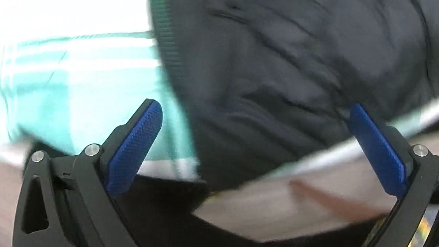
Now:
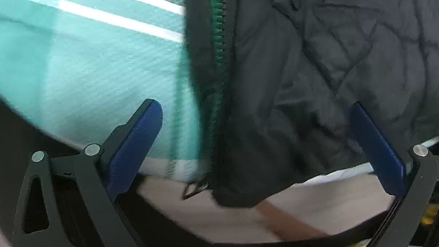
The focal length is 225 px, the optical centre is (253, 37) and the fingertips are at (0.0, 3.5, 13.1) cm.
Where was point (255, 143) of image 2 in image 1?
[218, 131]
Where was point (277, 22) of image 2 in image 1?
[215, 28]
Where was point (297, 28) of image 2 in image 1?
[245, 24]
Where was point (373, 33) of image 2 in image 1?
[331, 0]
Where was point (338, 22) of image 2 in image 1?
[287, 3]
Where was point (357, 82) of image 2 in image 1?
[325, 53]
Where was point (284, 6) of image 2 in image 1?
[220, 13]
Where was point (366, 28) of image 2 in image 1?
out of view
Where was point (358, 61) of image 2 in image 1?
[320, 32]
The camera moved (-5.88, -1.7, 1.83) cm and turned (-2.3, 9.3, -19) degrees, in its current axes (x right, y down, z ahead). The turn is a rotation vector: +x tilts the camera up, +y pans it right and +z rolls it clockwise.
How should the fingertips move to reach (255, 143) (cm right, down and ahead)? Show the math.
Match in image 1: (218, 131)
Lens distortion: small
With the camera's turn undone = (218, 131) rotated by (2.3, -9.3, 19) degrees = (152, 102)
Disparity in x = 152 - 255 = -103 px
Pixels from centre = 152 - 253 = -101 px
Depth = (focal length · move right - pixels from centre · move ahead) / disparity = (225 · (-5.88) - (-101) · 1.83) / (-103) = (-1323 - (-184.83)) / (-103) = -1138.17 / (-103) = 11.1 cm
Right of the camera ≈ 0.1 cm
Down from the camera ≈ 5.6 cm
Offset = (right, down, depth) - fingertips = (0.1, 5.6, 11.1) - (0.0, 3.5, 13.1) = (0.1, 2.1, -2.0) cm
Between the fingers? maybe
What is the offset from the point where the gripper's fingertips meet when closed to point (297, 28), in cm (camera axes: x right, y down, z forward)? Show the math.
Match in image 1: (245, 24)
Lens distortion: small
With the camera's turn undone = (245, 24) rotated by (2.3, -9.3, 19) degrees = (215, 7)
Disparity in x = 215 - 297 = -82 px
Pixels from centre = 215 - 253 = -38 px
Depth = (focal length · move right - pixels from centre · move ahead) / disparity = (225 · (-5.88) - (-38) · 1.83) / (-82) = (-1323 - (-69.54)) / (-82) = -1253.46 / (-82) = 15.3 cm
Right of the camera = (x - centre x) · depth / focal length = (297 - 253) · 15.3 / 225 = 3.0 cm
Down from the camera = (y - centre y) · depth / focal length = (28 - 37) · 15.3 / 225 = -0.6 cm
Offset = (right, down, depth) - fingertips = (3.0, -0.6, 15.3) - (0.0, 3.5, 13.1) = (3.0, -4.1, 2.2) cm
Between the fingers? no
